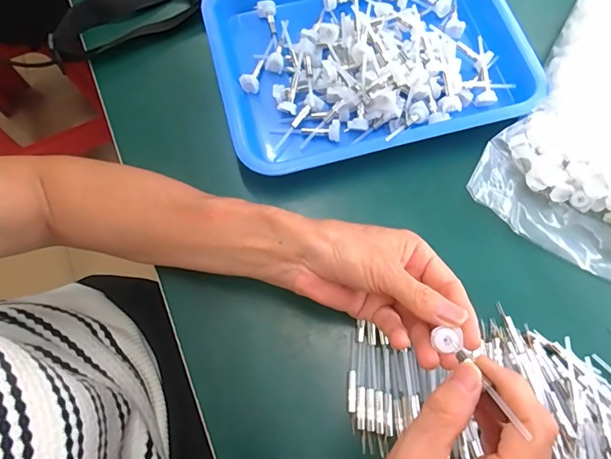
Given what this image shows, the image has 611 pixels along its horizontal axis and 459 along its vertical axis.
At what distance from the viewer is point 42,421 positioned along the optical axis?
0.263 m

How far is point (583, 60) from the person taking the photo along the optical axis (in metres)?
0.372

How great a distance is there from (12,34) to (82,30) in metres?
0.405

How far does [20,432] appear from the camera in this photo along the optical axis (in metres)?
0.249

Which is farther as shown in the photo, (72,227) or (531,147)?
(531,147)

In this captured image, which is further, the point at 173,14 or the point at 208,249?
the point at 173,14

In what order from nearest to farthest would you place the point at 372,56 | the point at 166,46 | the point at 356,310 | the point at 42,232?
the point at 356,310
the point at 42,232
the point at 372,56
the point at 166,46

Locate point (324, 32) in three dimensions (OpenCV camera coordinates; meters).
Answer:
(0.018, -0.184, 0.399)

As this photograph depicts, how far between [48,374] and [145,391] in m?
0.151

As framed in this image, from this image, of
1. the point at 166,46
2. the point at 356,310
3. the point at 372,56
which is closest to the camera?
the point at 356,310

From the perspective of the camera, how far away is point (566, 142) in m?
0.353

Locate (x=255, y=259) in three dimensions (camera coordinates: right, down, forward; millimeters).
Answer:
(-34, 20, 297)

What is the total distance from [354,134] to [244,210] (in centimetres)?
14.0

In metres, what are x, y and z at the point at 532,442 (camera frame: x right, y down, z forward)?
(0.101, 0.095, 0.185)

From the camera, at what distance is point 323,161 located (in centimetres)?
35.3

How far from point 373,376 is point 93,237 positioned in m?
0.234

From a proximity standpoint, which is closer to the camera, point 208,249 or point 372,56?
point 208,249

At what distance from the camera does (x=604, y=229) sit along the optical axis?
352 mm

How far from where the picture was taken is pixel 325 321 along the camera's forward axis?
34.0 cm

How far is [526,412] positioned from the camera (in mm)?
192

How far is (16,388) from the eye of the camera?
259 mm

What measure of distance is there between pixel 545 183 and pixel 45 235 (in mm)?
405

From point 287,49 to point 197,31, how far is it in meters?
0.101
